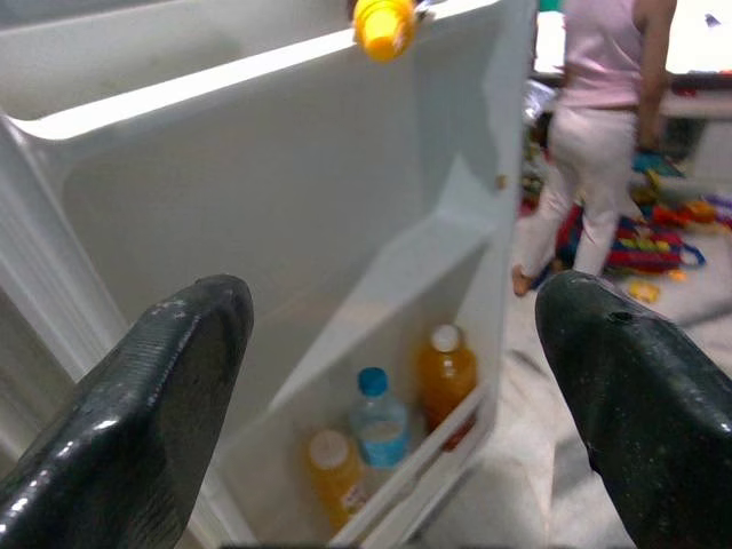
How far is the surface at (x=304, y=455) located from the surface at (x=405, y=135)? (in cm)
33.8
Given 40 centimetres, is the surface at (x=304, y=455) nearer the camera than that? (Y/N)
N
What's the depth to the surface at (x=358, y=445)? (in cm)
50.6
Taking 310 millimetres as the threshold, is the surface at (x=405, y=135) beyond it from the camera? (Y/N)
Y
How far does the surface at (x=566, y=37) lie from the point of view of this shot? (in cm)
98.8
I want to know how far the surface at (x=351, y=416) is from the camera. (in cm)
51.2
